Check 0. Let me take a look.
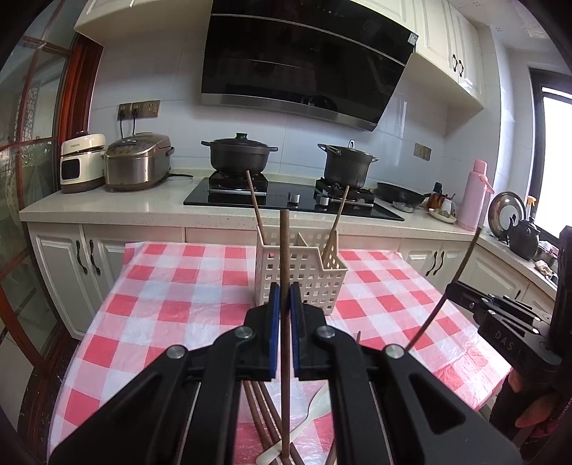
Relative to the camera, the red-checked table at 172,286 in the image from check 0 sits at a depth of 40.5 cm.
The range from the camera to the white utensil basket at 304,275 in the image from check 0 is 34.3 cm.
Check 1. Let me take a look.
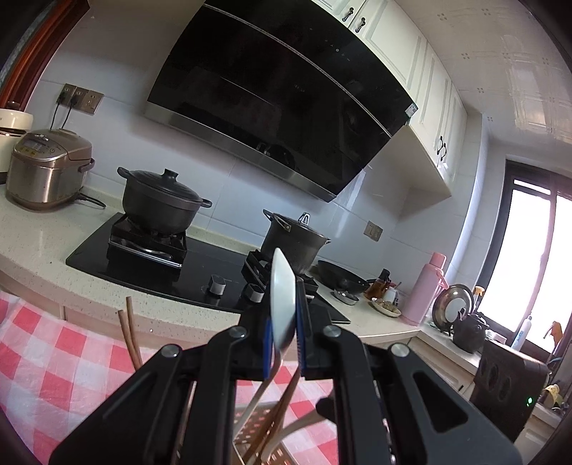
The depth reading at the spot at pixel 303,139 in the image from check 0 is 109.8 cm.
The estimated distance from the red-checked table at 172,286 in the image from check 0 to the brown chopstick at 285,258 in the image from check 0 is 37.9 cm.
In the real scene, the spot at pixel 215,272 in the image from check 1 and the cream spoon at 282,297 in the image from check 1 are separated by 55.5 cm, point to point.
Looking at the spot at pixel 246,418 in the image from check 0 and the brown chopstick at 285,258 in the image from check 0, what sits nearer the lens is the brown chopstick at 285,258 in the image from check 0.
